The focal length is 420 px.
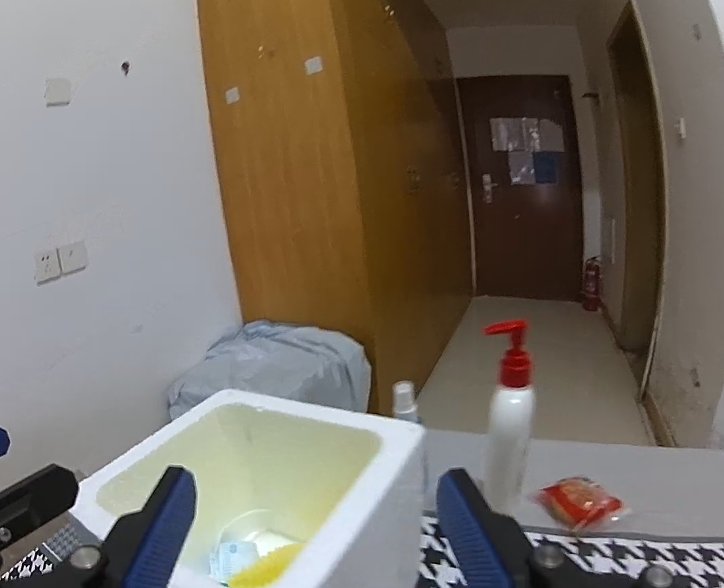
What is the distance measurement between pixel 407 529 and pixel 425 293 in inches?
79.53

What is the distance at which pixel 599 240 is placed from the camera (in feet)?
10.792

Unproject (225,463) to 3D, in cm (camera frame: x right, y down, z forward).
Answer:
(-11.1, 13.8, 30.7)

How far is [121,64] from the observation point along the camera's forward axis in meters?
1.100

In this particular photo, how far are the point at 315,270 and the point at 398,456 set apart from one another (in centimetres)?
133.7

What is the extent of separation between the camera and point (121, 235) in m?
1.165

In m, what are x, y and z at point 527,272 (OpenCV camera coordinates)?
(1.520, -0.240, 3.639)

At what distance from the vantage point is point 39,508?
9.8cm

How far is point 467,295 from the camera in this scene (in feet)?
11.623

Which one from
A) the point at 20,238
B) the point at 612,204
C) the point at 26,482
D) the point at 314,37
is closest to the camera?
the point at 26,482

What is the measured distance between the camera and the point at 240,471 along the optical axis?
31.8 cm

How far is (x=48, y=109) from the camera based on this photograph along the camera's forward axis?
0.879m

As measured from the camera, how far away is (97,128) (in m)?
1.053

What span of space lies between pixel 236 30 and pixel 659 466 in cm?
179.8

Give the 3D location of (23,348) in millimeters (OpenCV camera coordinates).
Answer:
(-899, 106, 838)

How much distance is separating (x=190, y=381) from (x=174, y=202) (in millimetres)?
644

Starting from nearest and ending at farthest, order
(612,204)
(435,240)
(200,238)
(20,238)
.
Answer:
(20,238), (200,238), (435,240), (612,204)

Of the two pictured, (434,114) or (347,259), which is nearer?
(347,259)

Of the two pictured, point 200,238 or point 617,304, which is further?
point 617,304

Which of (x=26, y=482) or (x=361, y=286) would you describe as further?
(x=361, y=286)

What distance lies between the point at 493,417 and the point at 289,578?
0.227m

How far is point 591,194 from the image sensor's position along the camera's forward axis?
322.2cm

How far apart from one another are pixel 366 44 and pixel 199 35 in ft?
2.259
